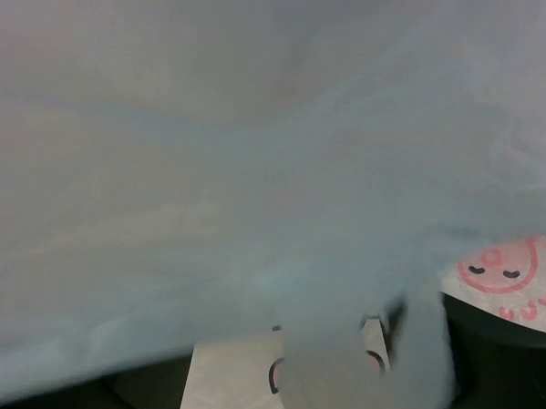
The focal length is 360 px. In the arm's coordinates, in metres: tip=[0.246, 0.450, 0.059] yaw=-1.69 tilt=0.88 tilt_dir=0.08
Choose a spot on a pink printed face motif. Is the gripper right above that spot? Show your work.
Pink printed face motif: pixel (503, 269)
Going straight down, the gripper lands at: (304, 250)
Error right in the image ≈ 0.098 m
Error up in the image ≈ -0.005 m
Image right, in the arm's axes = (cos(yaw), sin(yaw)) = (cos(-1.69), sin(-1.69)) = (-0.119, -0.993)
Image up, in the arm's axes = (-sin(yaw), cos(yaw)) = (0.993, -0.119)
Move = error right × image right + error up × image up = 0.098 × (-0.119, -0.993) + (-0.005) × (0.993, -0.119) = (-0.017, -0.097) m
New position = tip + move = (0.246, 0.450) + (-0.017, -0.097) = (0.229, 0.353) m
Length of the move = √((-0.017)² + (-0.097)²) = 0.098 m
Lined up (within 0.02 m)? 0.098 ≥ 0.02, so no
